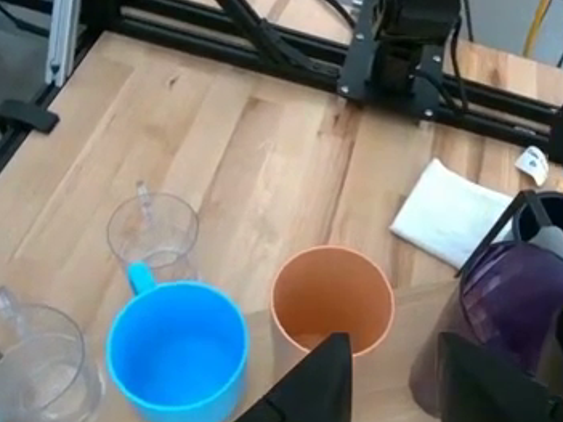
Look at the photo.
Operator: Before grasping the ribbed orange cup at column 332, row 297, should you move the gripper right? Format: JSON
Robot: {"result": false}
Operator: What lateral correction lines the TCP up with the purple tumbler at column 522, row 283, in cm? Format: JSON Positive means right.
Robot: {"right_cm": 8.8}
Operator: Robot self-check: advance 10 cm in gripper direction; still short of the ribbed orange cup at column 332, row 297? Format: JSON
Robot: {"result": true}
